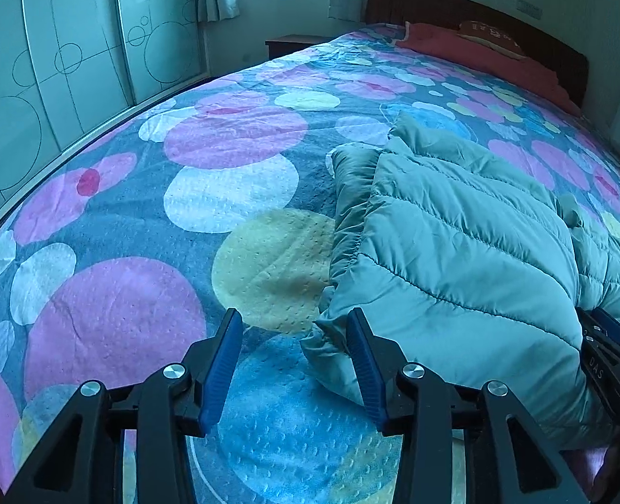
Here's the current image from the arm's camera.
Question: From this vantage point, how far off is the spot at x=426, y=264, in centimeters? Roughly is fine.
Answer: That's 15 cm.

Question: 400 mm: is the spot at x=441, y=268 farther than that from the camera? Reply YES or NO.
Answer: NO.

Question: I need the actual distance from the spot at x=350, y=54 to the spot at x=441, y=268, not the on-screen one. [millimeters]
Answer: It's about 841 mm.

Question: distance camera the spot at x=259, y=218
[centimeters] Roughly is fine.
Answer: I'd estimate 23 cm.

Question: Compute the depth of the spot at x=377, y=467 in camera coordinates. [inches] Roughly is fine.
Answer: It's 5 in away.

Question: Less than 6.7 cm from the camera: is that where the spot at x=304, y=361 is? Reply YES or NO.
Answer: NO.

